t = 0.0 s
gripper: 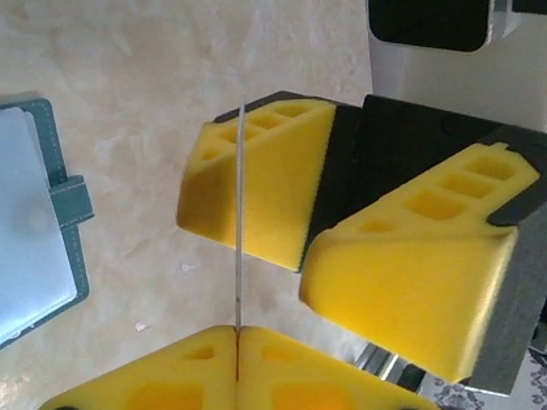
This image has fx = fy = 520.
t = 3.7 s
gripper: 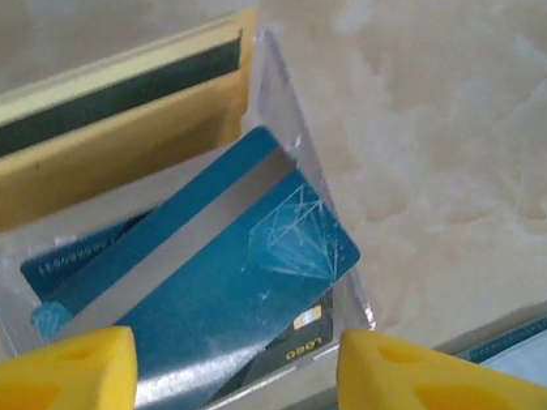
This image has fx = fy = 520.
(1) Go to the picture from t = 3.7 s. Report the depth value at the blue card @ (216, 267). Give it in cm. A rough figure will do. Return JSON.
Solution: {"result_cm": 15}
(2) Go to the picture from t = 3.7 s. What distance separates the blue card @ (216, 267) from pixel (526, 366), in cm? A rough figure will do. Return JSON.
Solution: {"result_cm": 15}
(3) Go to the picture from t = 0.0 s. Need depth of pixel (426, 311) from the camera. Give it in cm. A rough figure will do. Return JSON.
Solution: {"result_cm": 10}
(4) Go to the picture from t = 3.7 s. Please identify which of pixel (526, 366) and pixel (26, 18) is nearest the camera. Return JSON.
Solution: {"result": "pixel (26, 18)"}
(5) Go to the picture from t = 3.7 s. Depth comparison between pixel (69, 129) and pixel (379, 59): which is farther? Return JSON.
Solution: {"result": "pixel (379, 59)"}
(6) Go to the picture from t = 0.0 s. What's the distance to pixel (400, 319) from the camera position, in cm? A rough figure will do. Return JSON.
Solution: {"result_cm": 10}
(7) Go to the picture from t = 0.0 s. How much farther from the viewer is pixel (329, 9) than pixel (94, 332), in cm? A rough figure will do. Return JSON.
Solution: {"result_cm": 29}
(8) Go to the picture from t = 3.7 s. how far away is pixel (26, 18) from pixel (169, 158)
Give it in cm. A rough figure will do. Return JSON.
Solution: {"result_cm": 8}
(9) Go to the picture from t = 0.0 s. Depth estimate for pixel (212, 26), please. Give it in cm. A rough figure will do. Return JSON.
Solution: {"result_cm": 36}
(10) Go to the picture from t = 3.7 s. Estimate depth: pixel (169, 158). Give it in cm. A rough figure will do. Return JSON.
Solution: {"result_cm": 18}
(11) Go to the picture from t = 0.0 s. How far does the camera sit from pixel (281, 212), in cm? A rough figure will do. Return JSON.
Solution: {"result_cm": 16}
